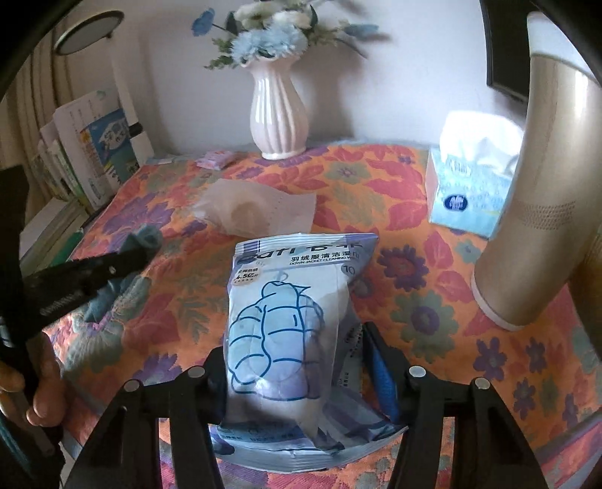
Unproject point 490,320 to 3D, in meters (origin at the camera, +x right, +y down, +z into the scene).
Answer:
(0.131, 0.038, 0.120)

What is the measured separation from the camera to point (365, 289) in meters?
0.154

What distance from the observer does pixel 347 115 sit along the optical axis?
14.31 inches

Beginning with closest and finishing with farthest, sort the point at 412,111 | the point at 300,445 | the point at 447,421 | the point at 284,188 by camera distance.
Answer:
1. the point at 300,445
2. the point at 447,421
3. the point at 284,188
4. the point at 412,111

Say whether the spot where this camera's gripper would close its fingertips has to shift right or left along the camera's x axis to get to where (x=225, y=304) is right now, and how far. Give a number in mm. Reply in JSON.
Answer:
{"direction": "left", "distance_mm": 58}

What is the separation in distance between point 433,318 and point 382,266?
5.5 centimetres

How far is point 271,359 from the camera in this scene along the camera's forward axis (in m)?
0.074

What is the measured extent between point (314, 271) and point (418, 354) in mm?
81

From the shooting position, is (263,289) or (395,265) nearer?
(263,289)

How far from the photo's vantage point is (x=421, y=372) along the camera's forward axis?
73mm

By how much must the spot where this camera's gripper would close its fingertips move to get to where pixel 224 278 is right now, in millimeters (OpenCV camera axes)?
(-63, -27, 45)

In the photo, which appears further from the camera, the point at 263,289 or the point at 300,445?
the point at 263,289

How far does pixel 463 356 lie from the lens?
0.109 meters

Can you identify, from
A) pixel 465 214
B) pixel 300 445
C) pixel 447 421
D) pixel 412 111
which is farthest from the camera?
pixel 412 111

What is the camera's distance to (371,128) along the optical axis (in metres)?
0.374

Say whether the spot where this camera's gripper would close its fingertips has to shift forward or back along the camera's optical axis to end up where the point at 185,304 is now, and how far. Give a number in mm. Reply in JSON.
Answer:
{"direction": "forward", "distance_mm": 32}

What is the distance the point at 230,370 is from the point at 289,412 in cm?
2.6

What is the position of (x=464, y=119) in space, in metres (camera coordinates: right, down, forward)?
(0.143, -0.131, 0.138)

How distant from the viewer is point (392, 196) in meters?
0.227

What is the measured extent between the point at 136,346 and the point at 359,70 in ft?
1.608

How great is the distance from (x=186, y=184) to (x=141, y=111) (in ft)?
1.002

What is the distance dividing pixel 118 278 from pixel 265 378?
10.6 cm

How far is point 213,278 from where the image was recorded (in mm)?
176

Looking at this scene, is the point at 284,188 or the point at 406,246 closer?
the point at 406,246

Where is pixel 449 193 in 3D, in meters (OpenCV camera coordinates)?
(0.120, -0.060, 0.157)

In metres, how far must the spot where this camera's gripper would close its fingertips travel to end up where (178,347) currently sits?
0.090

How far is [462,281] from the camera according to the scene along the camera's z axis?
145 mm
